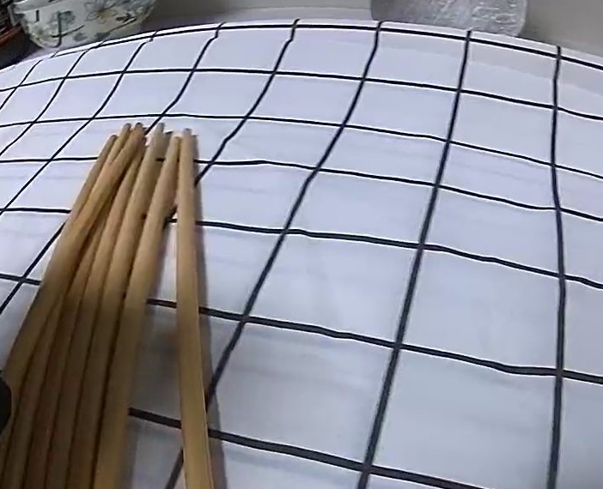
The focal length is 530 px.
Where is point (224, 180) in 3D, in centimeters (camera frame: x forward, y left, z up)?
(21.5, 3.1, 2.7)

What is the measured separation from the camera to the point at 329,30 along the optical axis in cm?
28.1

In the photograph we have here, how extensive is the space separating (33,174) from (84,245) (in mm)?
89

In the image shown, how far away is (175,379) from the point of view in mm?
145

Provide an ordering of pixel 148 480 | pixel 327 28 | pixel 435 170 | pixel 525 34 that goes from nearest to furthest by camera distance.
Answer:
pixel 148 480 < pixel 435 170 < pixel 327 28 < pixel 525 34

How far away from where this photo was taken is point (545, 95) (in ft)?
0.78

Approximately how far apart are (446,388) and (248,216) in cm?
9.8

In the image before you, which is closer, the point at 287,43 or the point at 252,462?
the point at 252,462

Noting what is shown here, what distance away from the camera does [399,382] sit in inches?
5.39

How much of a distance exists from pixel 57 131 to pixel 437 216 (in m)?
0.21

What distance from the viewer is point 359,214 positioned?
0.621 feet

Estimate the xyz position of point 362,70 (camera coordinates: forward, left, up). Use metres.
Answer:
(0.265, -0.029, 0.092)

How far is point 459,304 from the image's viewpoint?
154mm

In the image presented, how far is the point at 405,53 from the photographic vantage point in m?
0.27

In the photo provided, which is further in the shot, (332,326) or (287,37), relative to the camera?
(287,37)

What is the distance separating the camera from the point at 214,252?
183 mm

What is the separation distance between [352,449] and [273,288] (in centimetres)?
6.0

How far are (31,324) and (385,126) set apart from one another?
0.17m

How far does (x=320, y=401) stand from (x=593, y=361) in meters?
0.08

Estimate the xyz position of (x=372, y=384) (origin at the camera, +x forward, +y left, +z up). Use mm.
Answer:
(137, -19, -37)

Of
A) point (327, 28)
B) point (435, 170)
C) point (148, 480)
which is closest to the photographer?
point (148, 480)

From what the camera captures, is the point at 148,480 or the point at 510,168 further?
the point at 510,168

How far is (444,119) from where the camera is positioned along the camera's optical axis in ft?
0.78
